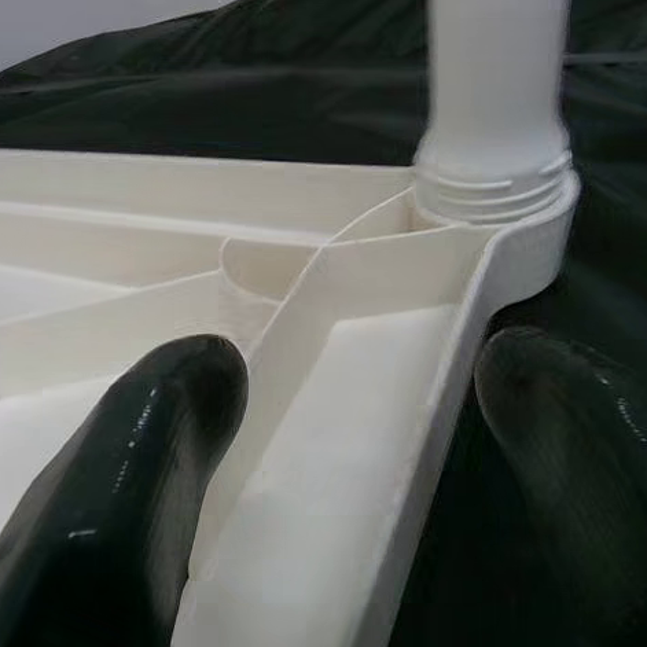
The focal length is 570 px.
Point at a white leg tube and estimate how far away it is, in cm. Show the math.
Position in the image: (493, 151)
Edge pixels: (432, 105), (557, 105)
Size in pixels = 557 - 432 = 125 px
Actual size: about 3.6 cm
Distance = focal length * actual size / size in pixels = 570 * 3.6 / 125 = 16.4 cm
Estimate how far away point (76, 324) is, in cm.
19.2
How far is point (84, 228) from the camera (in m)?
0.26
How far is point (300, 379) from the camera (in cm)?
16.6
